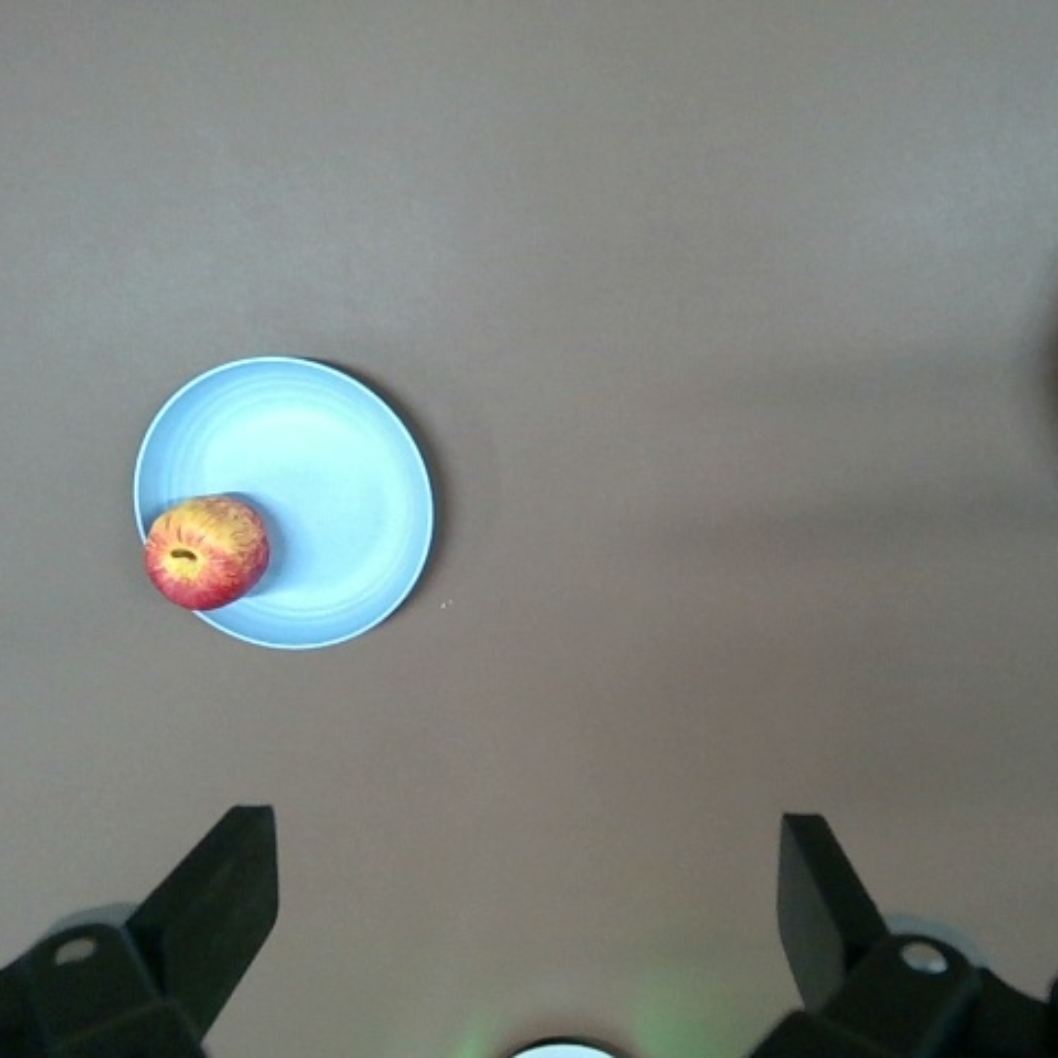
The breadth of the apple at (208, 549) is about 73 millimetres.
By my estimate, the apple at (208, 549) is 536 millimetres from the camera.
